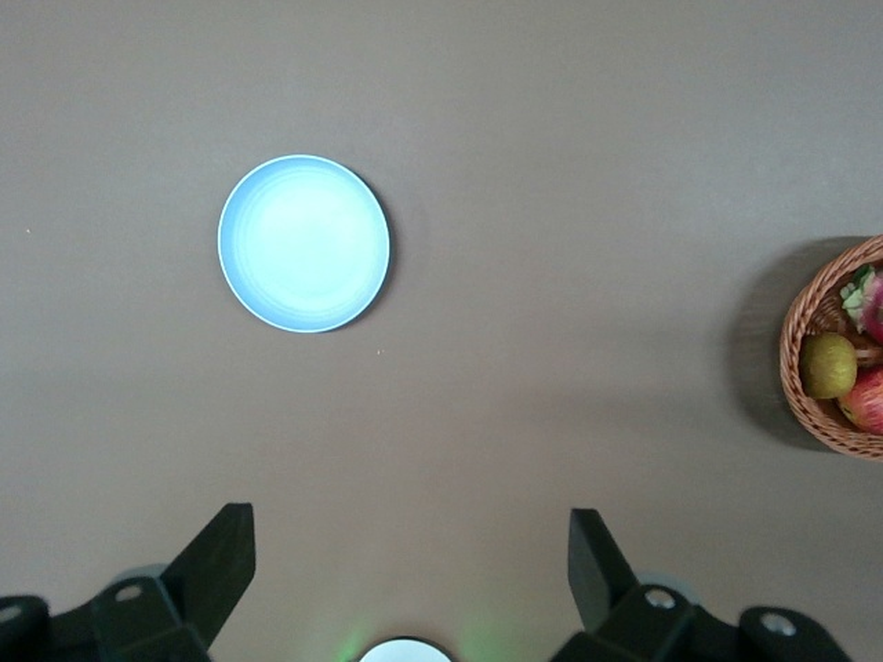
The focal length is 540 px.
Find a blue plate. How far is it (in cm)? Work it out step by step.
Location: (301, 231)
Edges: (304, 156), (304, 331)
Size in the image = 331 − 156 = 175 px
Real size ≈ 19.7 cm
Distance = focal length × real size ÷ size in the image = 540 × 19.7 ÷ 175 = 60.8 cm
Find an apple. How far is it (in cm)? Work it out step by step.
Location: (862, 403)
Edges: (860, 370), (860, 428)
Size in the image = 428 − 370 = 58 px
Real size ≈ 6.1 cm
Distance = focal length × real size ÷ size in the image = 540 × 6.1 ÷ 58 = 56.8 cm
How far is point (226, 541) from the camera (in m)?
0.131
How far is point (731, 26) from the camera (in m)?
0.562
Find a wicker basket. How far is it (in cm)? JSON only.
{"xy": [817, 313], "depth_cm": 58.8}
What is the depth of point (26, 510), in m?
0.709
